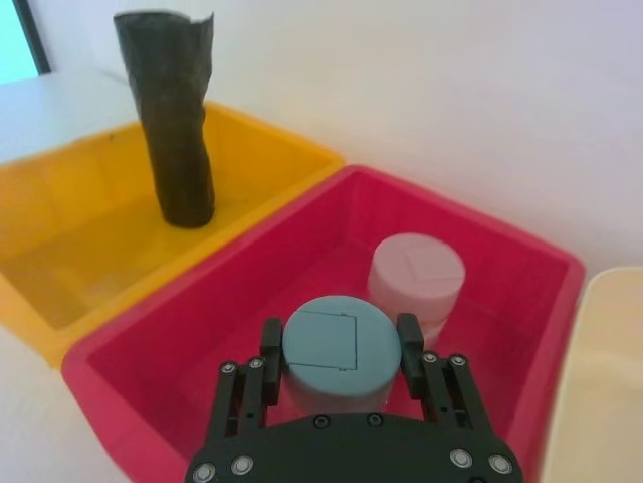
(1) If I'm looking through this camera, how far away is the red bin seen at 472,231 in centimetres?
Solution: 27.9 centimeters
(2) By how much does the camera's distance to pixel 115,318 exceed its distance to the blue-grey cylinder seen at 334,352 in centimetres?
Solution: 3.1 centimeters
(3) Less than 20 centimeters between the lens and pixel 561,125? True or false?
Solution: False
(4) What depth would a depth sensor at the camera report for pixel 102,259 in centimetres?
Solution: 30.9 centimeters
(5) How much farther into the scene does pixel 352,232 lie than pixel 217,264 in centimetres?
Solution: 12.2 centimeters
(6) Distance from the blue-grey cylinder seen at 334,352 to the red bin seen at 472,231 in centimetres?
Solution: 16.7 centimeters
